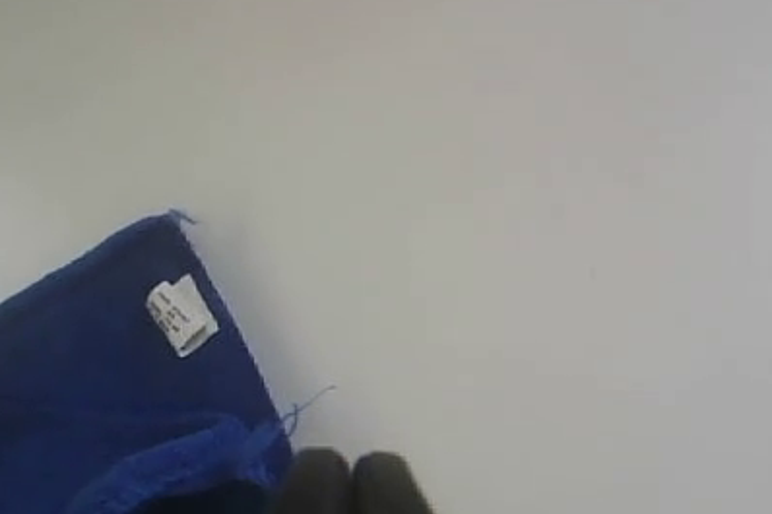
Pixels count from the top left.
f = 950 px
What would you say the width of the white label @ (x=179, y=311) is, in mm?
approx. 17 mm
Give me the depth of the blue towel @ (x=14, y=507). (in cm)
approx. 32.5 cm
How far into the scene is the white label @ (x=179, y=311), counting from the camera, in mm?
approx. 338 mm
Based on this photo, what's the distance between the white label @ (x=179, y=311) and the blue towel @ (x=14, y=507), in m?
approx. 0.085 m
